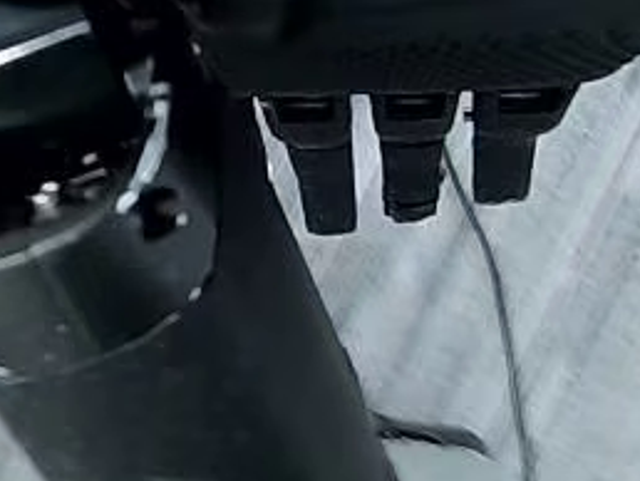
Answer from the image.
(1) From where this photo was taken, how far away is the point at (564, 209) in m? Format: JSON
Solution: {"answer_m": 0.571}
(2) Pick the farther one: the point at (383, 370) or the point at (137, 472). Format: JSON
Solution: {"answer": "point at (383, 370)"}
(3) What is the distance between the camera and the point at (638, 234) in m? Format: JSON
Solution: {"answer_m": 0.562}
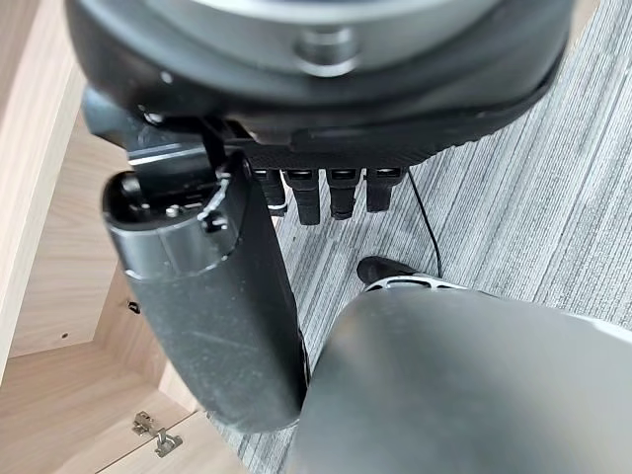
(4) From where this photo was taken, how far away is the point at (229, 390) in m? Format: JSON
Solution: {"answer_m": 0.069}
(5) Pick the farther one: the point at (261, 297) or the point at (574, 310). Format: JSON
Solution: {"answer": "point at (574, 310)"}
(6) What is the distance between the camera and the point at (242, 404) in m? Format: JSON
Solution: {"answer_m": 0.072}
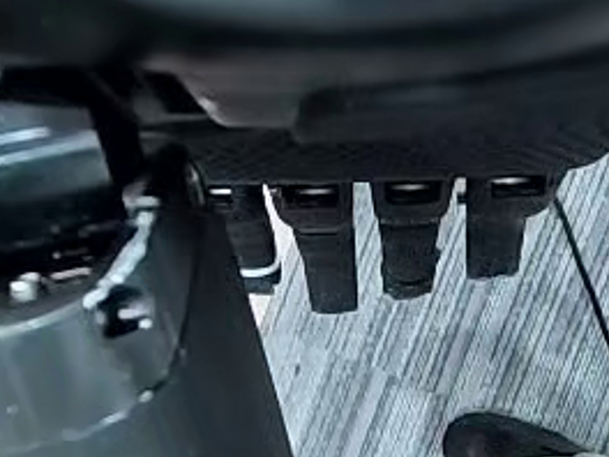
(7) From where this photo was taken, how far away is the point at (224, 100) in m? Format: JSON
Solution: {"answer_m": 0.061}
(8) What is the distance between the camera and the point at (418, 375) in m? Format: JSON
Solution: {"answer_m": 0.576}
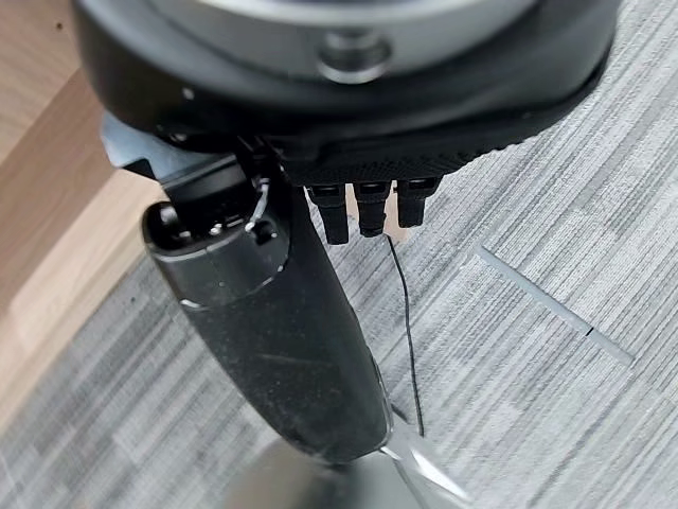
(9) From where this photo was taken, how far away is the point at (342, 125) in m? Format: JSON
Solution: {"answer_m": 0.052}
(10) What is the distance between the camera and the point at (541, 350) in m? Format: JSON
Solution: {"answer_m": 0.511}
